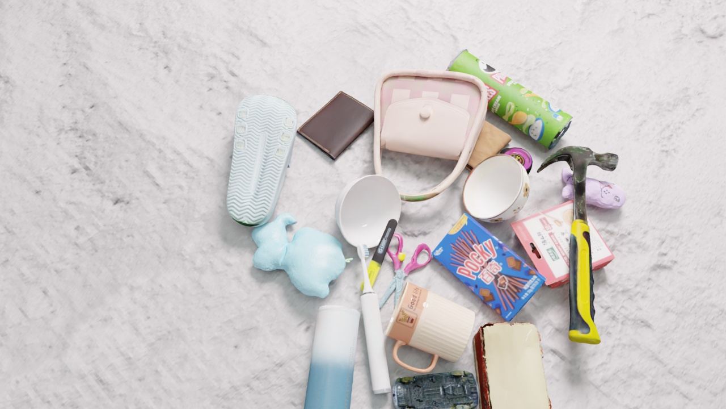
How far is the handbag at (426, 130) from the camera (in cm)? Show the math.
Edges: (424, 70), (424, 200)
True size across the view ≈ 22.2 cm
Apparent size = 200 - 70 = 130 px
Focal length ≈ 520 px
Distance from the camera = focal length * true size / apparent size = 520 * 22.2 / 130 = 88.8 cm
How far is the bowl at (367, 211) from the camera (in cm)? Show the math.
Edges: (369, 175), (369, 249)
True size across the view ≈ 11.8 cm
Apparent size = 249 - 175 = 74 px
Distance from the camera = focal length * true size / apparent size = 520 * 11.8 / 74 = 82.9 cm
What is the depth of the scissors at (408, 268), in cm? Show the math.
Edges: (427, 245), (379, 307)
True size across the view ≈ 12.2 cm
Apparent size = sqrt((427 - 379)^2 + (307 - 245)^2) = 78 px
Distance from the camera = focal length * true size / apparent size = 520 * 12.2 / 78 = 81.3 cm
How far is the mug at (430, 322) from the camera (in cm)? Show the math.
Edges: (391, 317), (464, 350)
True size across the view ≈ 11.5 cm
Apparent size = sqrt((464 - 391)^2 + (350 - 317)^2) = 80 px
Distance from the camera = focal length * true size / apparent size = 520 * 11.5 / 80 = 74.8 cm
